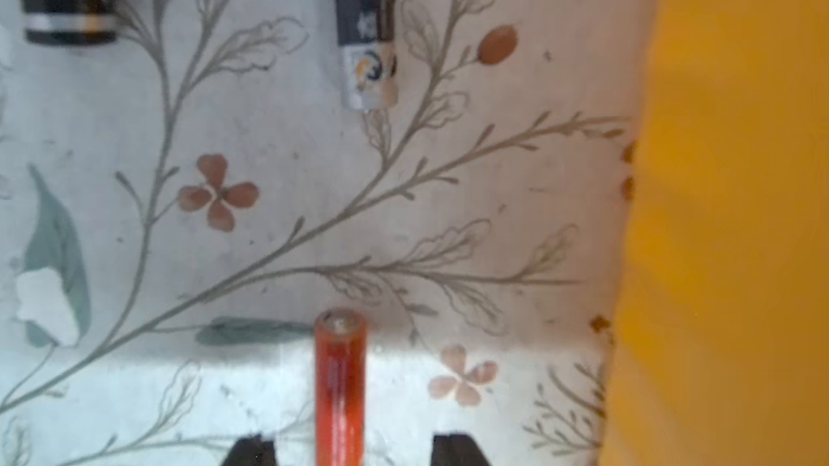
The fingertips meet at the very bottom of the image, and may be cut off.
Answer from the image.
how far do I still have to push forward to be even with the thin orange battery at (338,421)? roughly 1.2 centimeters
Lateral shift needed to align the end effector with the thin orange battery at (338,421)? 0.6 centimeters left
